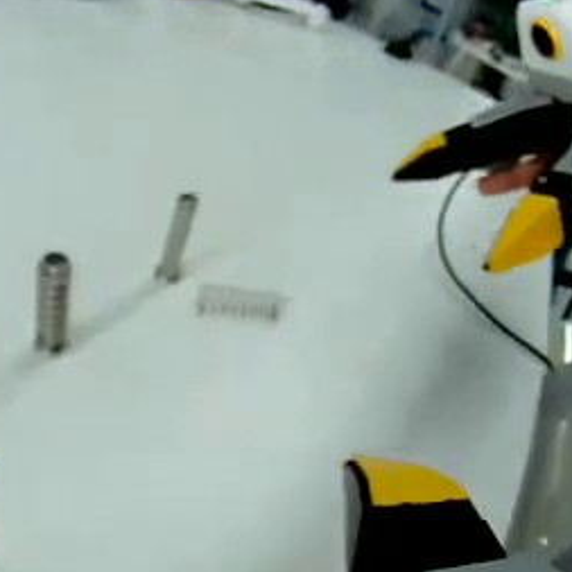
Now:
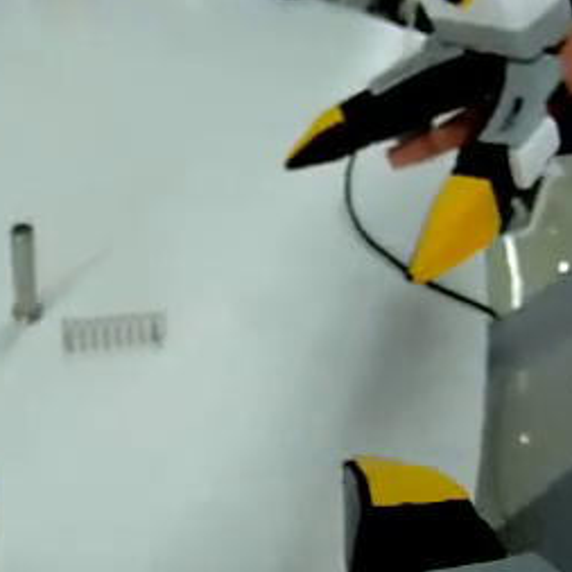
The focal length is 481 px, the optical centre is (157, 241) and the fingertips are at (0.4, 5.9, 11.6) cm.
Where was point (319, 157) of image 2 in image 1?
[422, 174]
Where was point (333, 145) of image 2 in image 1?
[435, 165]
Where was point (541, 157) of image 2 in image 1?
out of view
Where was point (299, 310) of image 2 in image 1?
[389, 322]
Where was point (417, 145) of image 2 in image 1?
[502, 177]
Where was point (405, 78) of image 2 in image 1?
[500, 117]
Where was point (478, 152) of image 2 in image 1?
[550, 178]
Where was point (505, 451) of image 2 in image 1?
[541, 493]
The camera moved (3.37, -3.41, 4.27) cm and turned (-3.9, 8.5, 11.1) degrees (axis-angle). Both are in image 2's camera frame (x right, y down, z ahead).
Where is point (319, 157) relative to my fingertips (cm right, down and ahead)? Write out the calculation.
Match in image 1: (422, 174)
Lens distortion: too large to triangulate
Depth ≈ 26.7 cm
Right of the camera ≈ 9.5 cm
Down from the camera ≈ -5.0 cm
Offset = (right, down, depth) - fingertips = (9.5, -5.0, 26.7) - (0.4, 5.9, 11.6) = (9.1, -10.9, 15.1) cm
Between the fingers? no
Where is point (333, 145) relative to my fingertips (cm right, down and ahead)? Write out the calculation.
Match in image 1: (435, 165)
Lens distortion: too large to triangulate
Depth ≈ 26.2 cm
Right of the camera ≈ 10.2 cm
Down from the camera ≈ -5.6 cm
Offset = (right, down, depth) - fingertips = (10.2, -5.6, 26.2) - (0.4, 5.9, 11.6) = (9.8, -11.5, 14.6) cm
Between the fingers? no
